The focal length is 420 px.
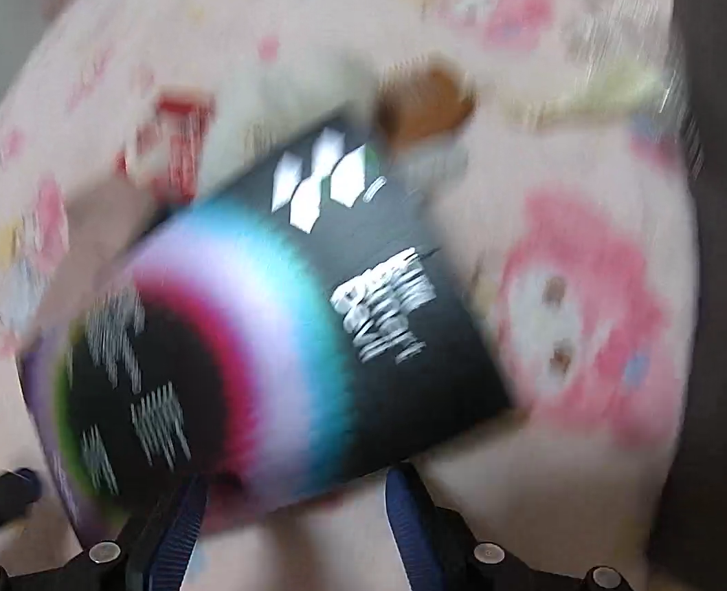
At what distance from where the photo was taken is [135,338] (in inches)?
5.19

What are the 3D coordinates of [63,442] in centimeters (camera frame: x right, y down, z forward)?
(-12.4, 5.8, 13.6)

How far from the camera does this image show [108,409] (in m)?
0.131

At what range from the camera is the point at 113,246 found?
0.602ft

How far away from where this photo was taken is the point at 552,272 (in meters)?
0.134

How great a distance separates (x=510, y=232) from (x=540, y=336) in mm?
39

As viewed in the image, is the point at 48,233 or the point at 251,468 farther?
the point at 48,233

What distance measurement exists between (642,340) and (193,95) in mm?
254

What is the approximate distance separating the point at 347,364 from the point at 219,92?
188mm

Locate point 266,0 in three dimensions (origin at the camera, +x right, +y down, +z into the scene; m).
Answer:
(-0.055, -0.207, 0.237)

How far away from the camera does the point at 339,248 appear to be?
0.120 m

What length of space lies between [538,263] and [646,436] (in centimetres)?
6.7

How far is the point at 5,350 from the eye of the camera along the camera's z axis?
0.211m

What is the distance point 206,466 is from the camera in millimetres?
119

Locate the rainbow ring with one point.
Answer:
(299, 330)

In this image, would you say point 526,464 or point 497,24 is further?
point 497,24

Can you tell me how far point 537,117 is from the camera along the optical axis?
15.8 centimetres

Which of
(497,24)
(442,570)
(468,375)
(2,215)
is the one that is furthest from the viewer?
(2,215)

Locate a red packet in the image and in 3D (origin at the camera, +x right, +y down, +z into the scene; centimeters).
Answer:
(175,144), at (-10.1, -8.8, 21.1)
